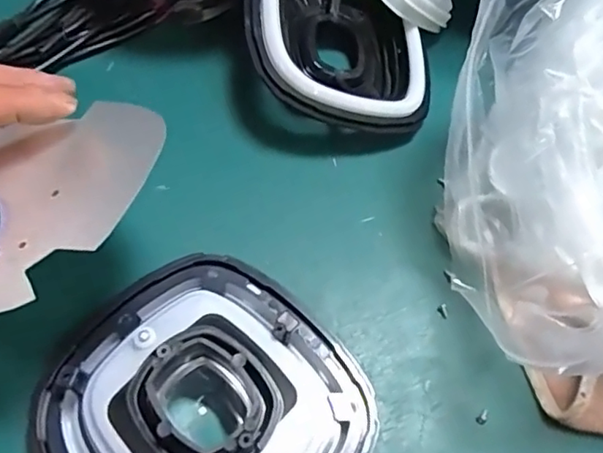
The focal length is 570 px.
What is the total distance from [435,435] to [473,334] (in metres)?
0.058

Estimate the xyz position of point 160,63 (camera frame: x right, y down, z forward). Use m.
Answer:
(-0.096, -0.112, 0.391)

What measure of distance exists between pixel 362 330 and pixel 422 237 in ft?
0.228

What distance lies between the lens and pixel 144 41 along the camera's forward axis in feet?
1.304

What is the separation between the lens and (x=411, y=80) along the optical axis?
0.363 metres

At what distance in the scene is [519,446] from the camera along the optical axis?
0.936ft

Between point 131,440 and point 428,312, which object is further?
point 428,312

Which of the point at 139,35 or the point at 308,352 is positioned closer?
the point at 308,352

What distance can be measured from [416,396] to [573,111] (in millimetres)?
160

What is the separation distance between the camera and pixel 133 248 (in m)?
0.315

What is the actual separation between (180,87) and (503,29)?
8.13 inches

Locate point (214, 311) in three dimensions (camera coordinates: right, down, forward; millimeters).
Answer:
(-41, 40, 283)

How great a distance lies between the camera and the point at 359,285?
0.325 meters

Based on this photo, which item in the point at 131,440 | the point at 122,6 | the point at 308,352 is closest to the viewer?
the point at 131,440

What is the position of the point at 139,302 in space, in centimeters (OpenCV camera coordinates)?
(-8.0, 3.7, 29.6)

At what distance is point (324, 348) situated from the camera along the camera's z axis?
0.289 metres

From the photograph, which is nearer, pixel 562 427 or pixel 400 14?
pixel 562 427

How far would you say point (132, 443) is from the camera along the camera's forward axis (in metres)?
0.251

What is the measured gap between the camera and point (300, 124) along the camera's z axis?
37.0cm

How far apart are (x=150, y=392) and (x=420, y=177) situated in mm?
201

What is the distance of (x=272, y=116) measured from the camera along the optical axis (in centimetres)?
36.8

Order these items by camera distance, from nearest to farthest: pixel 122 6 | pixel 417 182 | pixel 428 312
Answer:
pixel 428 312 → pixel 417 182 → pixel 122 6
